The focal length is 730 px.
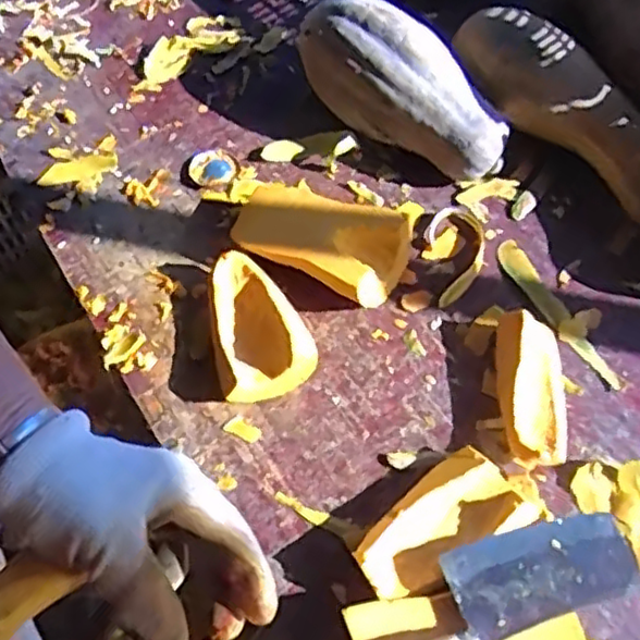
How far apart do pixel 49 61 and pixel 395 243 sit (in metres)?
0.63

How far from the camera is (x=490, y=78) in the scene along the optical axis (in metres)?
1.05

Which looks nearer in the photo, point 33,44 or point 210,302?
point 210,302

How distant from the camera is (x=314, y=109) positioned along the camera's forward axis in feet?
3.41

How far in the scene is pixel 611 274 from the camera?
0.95 meters

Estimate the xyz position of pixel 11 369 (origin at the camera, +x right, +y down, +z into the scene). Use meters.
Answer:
(-0.150, 0.024, 0.358)

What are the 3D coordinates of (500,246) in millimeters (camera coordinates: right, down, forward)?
(231, -95, 941)

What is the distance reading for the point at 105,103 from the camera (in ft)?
3.53

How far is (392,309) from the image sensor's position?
0.88 meters

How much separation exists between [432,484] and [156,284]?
1.339ft

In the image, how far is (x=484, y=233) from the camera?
3.152 feet

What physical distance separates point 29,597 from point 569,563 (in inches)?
20.52

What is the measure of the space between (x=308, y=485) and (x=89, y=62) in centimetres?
73.9

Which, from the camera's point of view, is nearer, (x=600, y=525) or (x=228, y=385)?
(x=600, y=525)

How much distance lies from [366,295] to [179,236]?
271 millimetres

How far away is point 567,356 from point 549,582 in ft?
0.91

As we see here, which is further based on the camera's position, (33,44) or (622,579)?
(33,44)

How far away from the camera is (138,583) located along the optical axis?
31.6 cm

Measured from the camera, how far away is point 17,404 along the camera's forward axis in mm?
348

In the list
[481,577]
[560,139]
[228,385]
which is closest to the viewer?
[481,577]

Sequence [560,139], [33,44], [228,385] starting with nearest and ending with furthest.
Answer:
[228,385] → [560,139] → [33,44]

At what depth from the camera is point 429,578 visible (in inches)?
26.67

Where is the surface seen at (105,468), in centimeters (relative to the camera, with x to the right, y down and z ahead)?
(-10.0, 6.9, 34.2)
